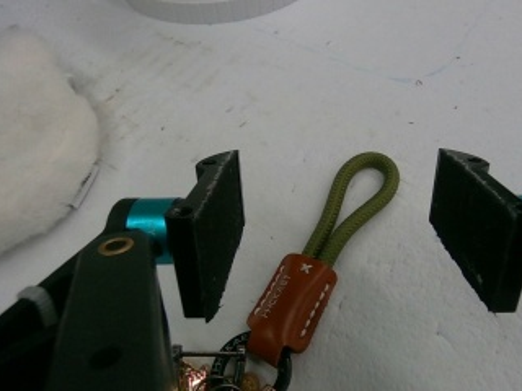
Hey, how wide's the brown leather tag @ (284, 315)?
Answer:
0.022 meters
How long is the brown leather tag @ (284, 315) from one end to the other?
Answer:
0.038 meters
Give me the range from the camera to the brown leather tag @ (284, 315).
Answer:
0.122 meters
